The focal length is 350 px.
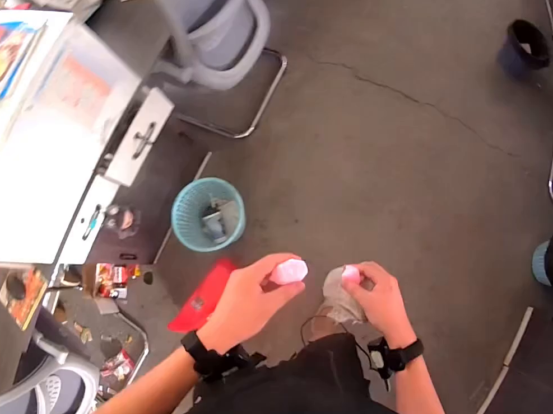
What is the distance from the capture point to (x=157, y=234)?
4.298 ft

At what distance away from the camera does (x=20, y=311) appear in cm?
81.2

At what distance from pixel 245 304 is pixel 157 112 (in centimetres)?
73.4

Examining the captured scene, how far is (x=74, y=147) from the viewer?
29.66 inches

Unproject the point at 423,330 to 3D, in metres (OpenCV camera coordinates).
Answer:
(0.756, 0.594, 1.535)

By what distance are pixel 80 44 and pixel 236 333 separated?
687mm

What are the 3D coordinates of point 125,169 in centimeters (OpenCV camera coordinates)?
(-43.6, -11.5, 93.5)

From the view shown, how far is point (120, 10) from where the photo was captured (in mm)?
938

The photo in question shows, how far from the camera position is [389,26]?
159.5 cm

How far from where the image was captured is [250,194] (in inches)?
63.39

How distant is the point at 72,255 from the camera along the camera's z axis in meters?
0.93

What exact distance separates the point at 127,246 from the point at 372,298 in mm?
928

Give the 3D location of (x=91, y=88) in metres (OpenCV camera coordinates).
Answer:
(-0.438, -0.298, 0.715)

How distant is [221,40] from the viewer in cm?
108.5

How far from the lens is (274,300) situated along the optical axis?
0.42 meters

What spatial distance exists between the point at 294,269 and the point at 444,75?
161.9cm

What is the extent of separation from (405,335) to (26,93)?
2.762ft
